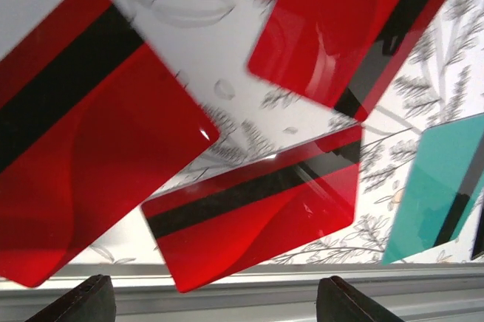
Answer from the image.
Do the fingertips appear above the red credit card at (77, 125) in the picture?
no
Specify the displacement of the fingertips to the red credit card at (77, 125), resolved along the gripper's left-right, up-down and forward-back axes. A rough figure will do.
0.04m to the left, 0.05m up and 0.01m forward
